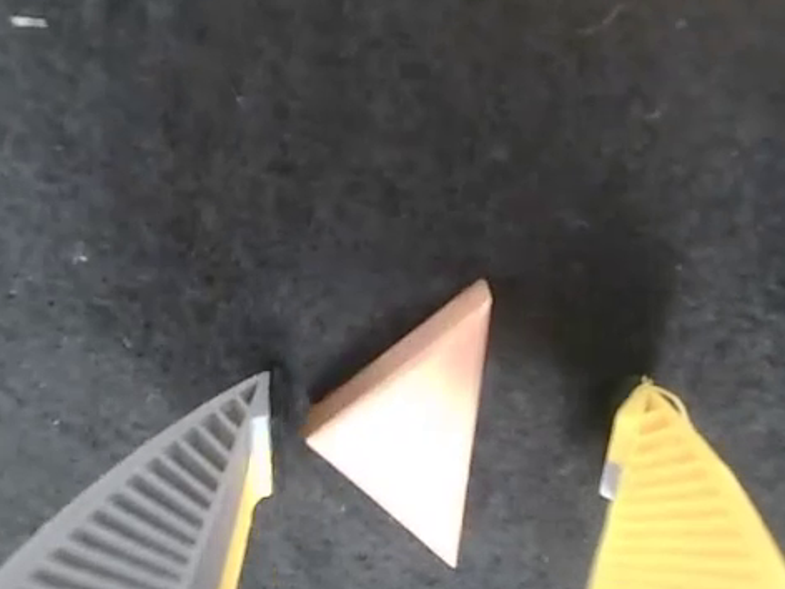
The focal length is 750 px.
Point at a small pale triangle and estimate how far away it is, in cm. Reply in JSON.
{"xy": [406, 428], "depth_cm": 12.2}
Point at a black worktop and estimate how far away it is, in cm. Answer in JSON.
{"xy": [55, 142], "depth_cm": 10.8}
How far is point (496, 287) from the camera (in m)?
0.112
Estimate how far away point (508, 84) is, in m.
0.100
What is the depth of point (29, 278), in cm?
11.8
